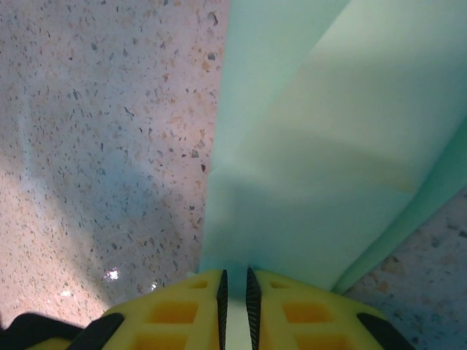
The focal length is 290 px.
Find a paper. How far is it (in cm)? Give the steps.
Position in the image: (328, 138)
Edge pixels: (214, 146), (445, 146)
Size in the image = 445 - 214 = 231 px
Actual size ≈ 6.1 cm
Depth = focal length × actual size / size in the image = 290 × 6.1 / 231 = 7.7 cm
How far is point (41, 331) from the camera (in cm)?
9.9
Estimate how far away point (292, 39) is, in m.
0.072
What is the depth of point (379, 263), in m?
0.071
